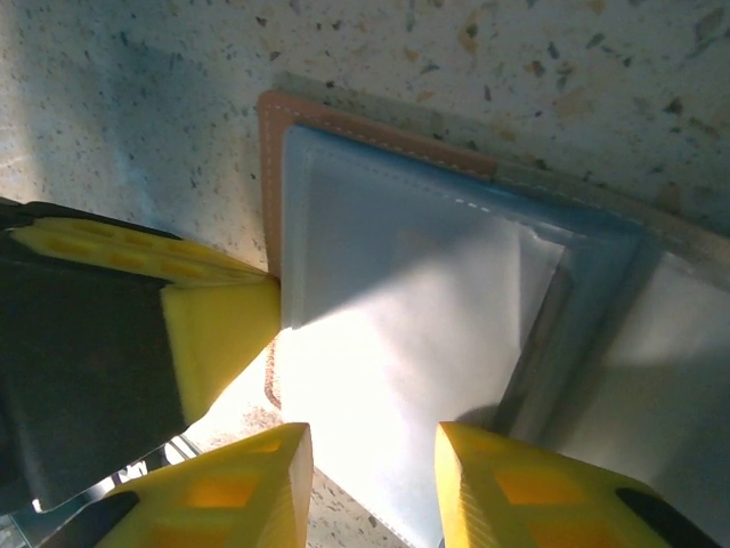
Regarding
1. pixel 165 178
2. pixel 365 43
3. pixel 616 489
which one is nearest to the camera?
pixel 616 489

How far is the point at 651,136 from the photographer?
64 mm

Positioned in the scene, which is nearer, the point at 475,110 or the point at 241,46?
the point at 475,110

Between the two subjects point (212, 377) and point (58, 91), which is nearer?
point (212, 377)

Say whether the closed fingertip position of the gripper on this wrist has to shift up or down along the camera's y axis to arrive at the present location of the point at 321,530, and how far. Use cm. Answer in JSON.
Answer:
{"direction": "down", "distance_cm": 6.9}

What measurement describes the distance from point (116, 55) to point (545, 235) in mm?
146

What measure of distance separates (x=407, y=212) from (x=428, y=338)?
0.96 inches

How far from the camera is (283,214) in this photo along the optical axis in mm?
101

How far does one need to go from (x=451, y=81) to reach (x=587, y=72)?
0.023 meters

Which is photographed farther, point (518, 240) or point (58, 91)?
point (58, 91)

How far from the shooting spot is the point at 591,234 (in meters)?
0.062

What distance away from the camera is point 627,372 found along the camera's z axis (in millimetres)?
72

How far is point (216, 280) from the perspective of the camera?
0.108 metres

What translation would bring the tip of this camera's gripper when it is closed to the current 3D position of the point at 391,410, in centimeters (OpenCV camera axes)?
(0.4, -0.5, 0.7)

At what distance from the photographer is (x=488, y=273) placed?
7.2cm

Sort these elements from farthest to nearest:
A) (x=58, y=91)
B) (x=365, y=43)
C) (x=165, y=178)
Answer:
1. (x=58, y=91)
2. (x=165, y=178)
3. (x=365, y=43)

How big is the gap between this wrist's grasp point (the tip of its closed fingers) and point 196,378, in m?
0.043

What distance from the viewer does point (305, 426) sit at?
0.087m

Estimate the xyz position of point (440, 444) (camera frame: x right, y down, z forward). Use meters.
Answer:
(0.014, 0.032, 0.085)

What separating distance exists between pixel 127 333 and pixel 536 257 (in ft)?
0.264

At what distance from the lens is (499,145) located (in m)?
0.078

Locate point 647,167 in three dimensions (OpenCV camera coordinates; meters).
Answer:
(0.042, -0.017, 0.066)

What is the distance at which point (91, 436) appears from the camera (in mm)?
95

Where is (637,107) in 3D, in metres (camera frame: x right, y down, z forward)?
(0.039, -0.025, 0.064)

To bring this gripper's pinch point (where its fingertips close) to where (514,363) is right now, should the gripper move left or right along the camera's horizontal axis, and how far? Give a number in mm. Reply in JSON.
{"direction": "right", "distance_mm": 24}

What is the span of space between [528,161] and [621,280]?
0.025 m

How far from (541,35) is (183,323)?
0.086m
